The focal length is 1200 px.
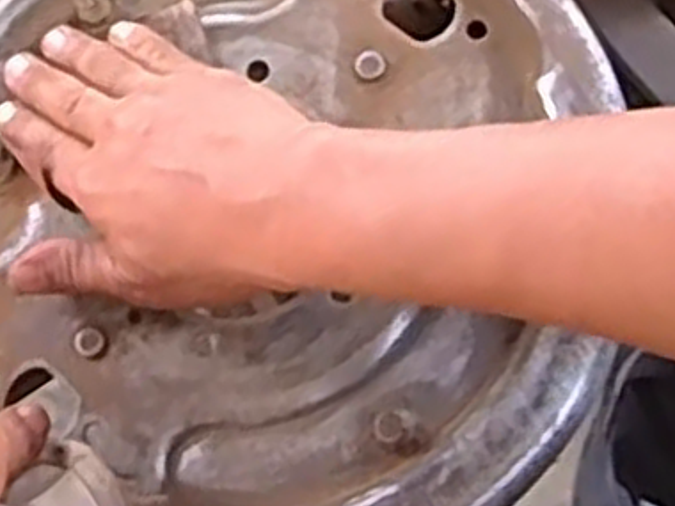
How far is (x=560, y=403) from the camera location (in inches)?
17.05

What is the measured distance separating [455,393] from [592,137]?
0.463 feet

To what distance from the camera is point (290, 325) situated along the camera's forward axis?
462mm

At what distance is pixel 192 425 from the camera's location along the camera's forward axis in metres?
0.458

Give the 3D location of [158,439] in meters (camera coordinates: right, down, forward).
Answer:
(-0.069, 0.072, 0.458)

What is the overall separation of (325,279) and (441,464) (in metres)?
0.087

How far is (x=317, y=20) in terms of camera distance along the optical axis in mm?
490

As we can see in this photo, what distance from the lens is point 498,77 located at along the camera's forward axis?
479 millimetres

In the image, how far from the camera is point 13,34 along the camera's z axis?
0.500 m

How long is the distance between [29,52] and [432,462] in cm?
23.8

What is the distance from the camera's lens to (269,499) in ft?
1.474

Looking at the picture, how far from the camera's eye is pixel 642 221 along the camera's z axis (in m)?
0.336

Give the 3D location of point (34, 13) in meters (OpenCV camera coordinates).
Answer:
(-0.130, -0.103, 0.500)

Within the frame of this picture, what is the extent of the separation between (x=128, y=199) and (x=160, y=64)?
75mm

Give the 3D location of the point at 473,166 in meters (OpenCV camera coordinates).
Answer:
(0.041, -0.026, 0.366)

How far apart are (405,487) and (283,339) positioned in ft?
0.242

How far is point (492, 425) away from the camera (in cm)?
43.3

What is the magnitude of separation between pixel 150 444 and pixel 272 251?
0.349ft

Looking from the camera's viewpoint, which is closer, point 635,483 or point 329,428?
point 329,428
